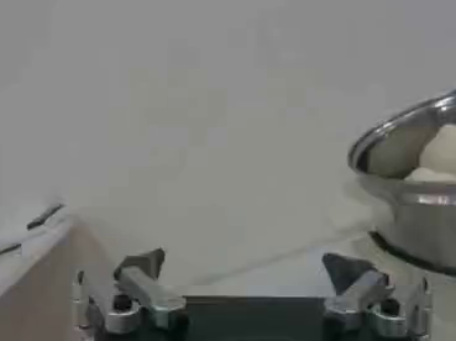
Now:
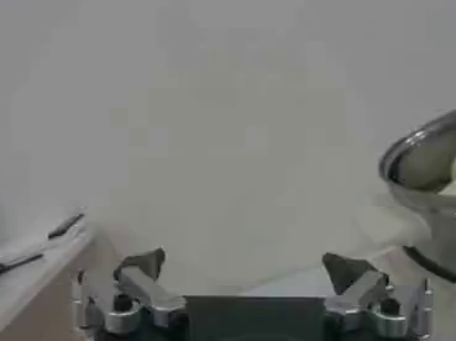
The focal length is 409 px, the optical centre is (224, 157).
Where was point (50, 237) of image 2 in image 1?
[29, 228]
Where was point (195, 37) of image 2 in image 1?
[174, 28]
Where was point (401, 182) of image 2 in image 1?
[368, 170]
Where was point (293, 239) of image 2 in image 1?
[271, 228]
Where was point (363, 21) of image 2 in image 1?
[340, 14]
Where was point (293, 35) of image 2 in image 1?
[271, 27]
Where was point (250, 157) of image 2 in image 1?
[228, 148]
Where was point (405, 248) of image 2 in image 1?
[370, 234]
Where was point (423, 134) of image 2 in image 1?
[392, 124]
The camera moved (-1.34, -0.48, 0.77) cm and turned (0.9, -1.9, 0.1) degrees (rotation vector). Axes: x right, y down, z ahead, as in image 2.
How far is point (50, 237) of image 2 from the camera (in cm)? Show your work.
Same point in image 1: (29, 228)
Lens distortion: small
With the camera's turn undone = (29, 228) rotated by (-0.9, 1.9, -0.1) degrees = (45, 234)
Shift in x = 45 − 50 = -5 px, too small to triangulate
Depth ≈ 68.9 cm
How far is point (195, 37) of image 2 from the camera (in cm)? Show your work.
Same point in image 1: (174, 28)
Lens distortion: small
With the camera's turn undone = (174, 28) rotated by (-0.9, 1.9, -0.1) degrees = (188, 36)
Shift in x = 188 − 195 = -7 px, too small to triangulate
Depth ≈ 66.2 cm
